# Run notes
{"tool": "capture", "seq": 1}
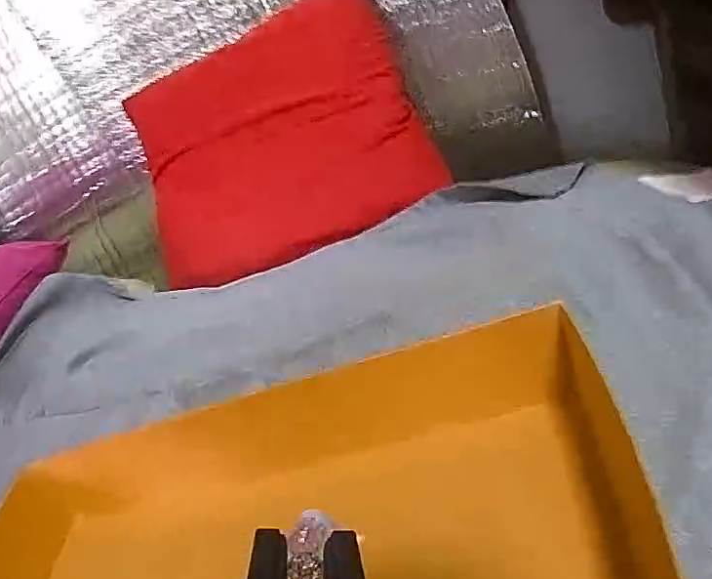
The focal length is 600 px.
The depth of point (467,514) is 273 mm.
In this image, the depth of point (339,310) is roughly 519 mm.
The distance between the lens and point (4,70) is 870 mm.
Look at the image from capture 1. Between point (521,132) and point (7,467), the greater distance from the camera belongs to point (521,132).
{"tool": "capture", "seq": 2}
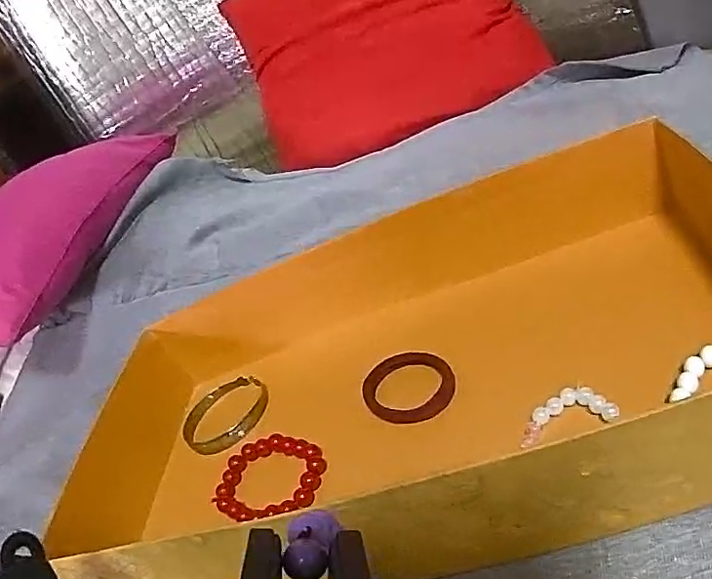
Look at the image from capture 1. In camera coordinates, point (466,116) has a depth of 925 mm.
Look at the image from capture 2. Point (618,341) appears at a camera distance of 270 mm.
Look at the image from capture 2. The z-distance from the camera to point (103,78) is 1002 mm.
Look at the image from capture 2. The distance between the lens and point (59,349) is 638 mm.
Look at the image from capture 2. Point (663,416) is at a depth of 160 mm.
